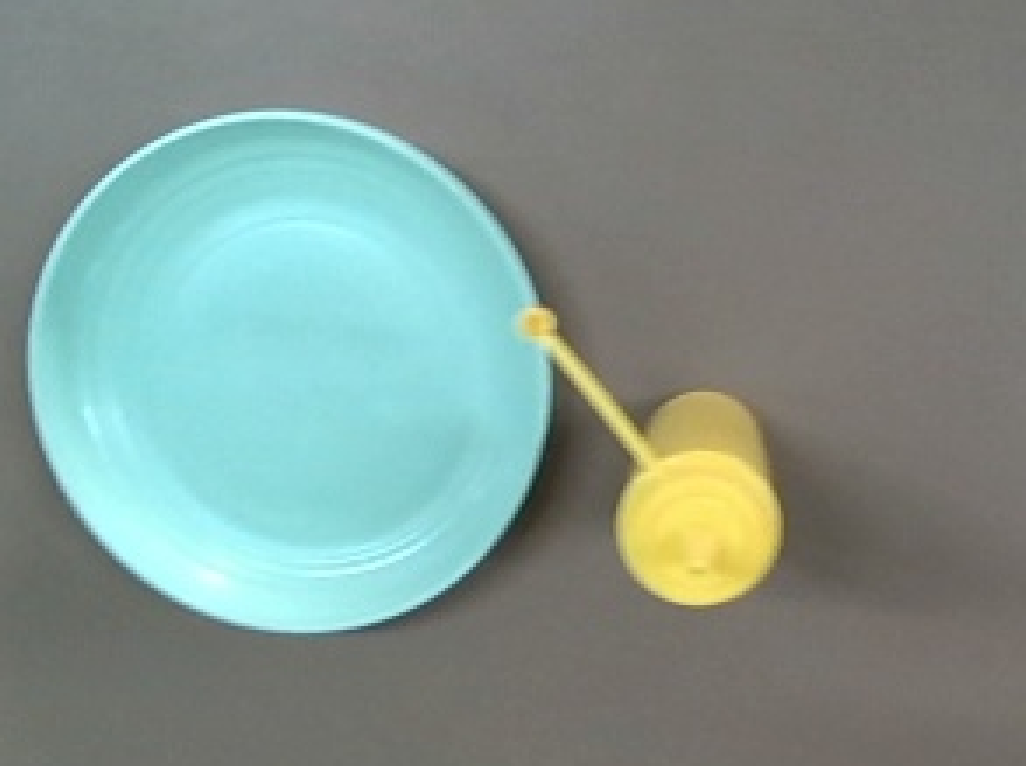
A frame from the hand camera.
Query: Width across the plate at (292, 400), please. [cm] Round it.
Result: Something like 20 centimeters.
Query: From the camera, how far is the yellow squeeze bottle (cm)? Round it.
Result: 39 centimeters from the camera.
